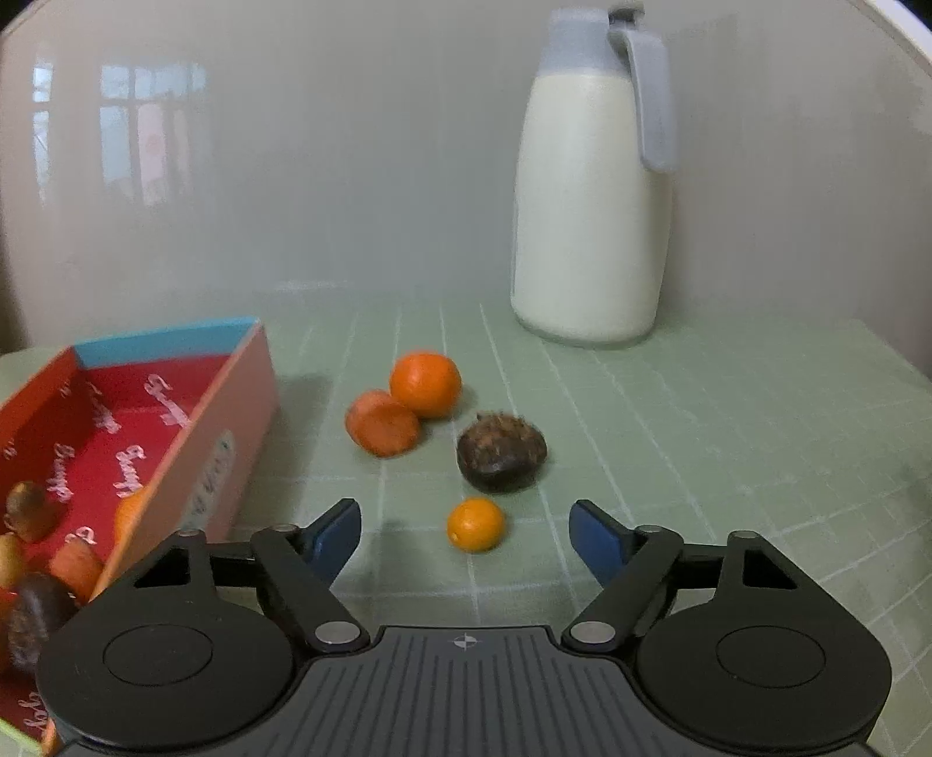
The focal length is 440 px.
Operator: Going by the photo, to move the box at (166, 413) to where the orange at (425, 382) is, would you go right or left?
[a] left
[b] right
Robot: b
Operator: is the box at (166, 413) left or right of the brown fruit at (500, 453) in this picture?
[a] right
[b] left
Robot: b
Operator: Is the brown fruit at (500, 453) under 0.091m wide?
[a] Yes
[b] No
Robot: a
